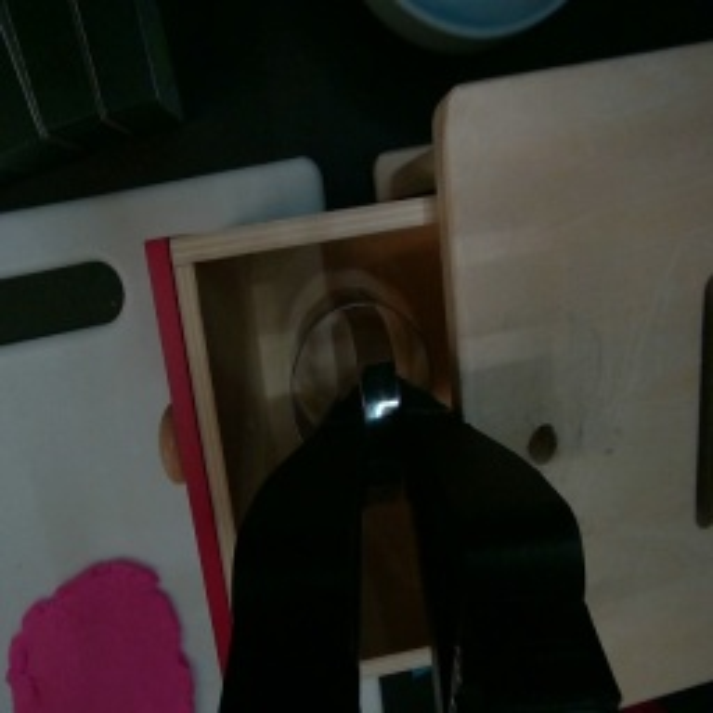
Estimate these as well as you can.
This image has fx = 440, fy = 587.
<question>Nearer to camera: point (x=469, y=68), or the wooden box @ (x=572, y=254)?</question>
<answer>The wooden box @ (x=572, y=254)</answer>
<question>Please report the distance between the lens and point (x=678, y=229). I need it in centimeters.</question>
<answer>12.2 centimetres</answer>
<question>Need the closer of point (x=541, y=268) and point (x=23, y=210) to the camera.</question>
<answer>Point (x=541, y=268)</answer>
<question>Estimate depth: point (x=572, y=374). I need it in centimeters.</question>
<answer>12.3 centimetres</answer>
